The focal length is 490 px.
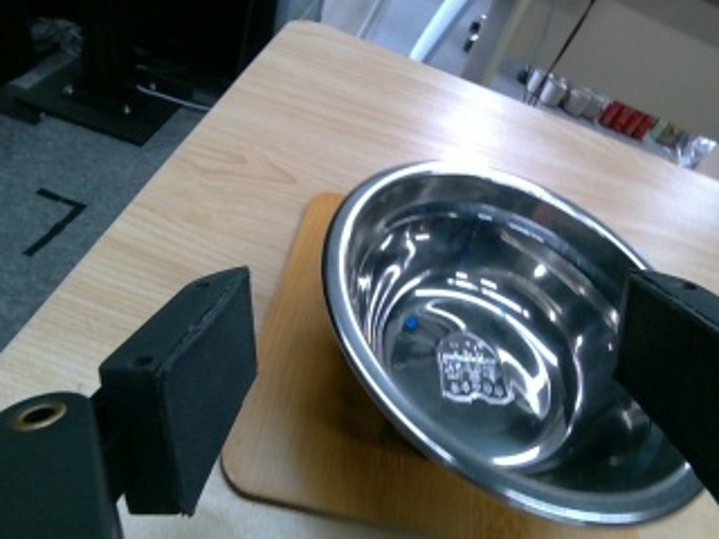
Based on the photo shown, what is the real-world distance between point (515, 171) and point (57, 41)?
5.024 feet

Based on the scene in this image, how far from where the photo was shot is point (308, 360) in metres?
0.173

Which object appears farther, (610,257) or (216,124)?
(216,124)

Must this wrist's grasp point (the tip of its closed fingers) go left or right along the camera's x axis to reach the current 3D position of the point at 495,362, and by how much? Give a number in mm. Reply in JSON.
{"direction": "right", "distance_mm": 37}

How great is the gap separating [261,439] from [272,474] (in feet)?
0.037

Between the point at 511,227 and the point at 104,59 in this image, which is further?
the point at 104,59

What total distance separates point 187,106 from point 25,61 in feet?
1.242

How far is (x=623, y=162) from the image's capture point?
369 mm

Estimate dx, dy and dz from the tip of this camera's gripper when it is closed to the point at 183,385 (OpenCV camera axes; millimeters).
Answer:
(-42, 9, -43)

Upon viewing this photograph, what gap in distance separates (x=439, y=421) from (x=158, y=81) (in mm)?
1471

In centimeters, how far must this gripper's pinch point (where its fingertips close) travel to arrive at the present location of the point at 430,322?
8.5

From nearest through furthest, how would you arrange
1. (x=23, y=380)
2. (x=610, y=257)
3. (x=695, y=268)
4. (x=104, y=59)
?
1. (x=23, y=380)
2. (x=610, y=257)
3. (x=695, y=268)
4. (x=104, y=59)

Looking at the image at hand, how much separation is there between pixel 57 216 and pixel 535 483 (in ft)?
3.686

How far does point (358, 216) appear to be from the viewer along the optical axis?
15.9 cm

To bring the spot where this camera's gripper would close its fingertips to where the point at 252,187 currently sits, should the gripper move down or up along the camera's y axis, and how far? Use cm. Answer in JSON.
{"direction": "up", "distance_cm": 4.6}

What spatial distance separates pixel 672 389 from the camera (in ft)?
0.265

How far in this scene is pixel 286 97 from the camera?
0.295 metres

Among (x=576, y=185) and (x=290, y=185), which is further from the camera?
(x=576, y=185)

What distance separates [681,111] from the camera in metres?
1.438

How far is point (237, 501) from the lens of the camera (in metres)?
0.140

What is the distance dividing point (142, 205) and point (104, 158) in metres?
1.101

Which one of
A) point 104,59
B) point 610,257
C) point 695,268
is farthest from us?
point 104,59

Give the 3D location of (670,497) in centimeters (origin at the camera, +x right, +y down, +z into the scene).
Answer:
(7.9, 5.8, 11.7)

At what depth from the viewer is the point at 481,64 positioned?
62.84 inches

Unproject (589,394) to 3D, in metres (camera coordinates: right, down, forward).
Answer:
(0.086, 0.047, 0.177)

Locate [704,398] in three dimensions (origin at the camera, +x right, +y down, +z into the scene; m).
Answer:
(0.055, 0.021, 0.073)

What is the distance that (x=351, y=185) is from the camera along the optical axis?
9.99 inches
